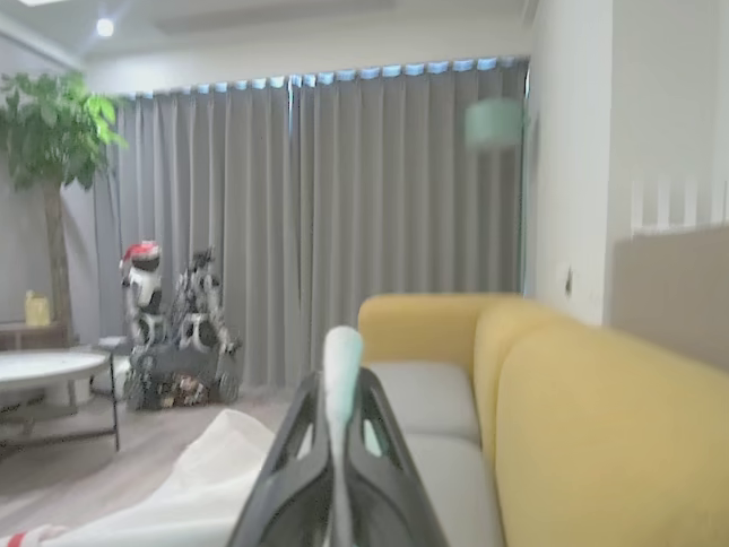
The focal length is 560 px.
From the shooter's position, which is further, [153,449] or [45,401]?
[45,401]

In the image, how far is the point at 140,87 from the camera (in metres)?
3.960

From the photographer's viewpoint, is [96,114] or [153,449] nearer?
[153,449]

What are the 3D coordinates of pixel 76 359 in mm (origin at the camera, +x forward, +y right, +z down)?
(2324, -1252, 372)

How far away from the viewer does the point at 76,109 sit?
322.5 centimetres

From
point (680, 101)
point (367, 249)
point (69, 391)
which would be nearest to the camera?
point (680, 101)

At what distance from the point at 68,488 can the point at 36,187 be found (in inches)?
85.86

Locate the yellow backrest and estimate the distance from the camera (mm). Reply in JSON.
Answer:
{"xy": [684, 478], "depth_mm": 431}

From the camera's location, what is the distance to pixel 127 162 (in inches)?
158.03

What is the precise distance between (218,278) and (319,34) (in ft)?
5.625

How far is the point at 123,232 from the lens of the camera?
13.139 ft

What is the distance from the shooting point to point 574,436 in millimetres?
644

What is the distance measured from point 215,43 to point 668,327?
3.547m

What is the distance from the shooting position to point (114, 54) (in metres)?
3.978

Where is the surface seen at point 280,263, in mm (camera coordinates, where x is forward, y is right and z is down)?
(3831, -576, -62)

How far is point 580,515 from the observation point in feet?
1.691

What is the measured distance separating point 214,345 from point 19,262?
49.25 inches

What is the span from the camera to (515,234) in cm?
360.9
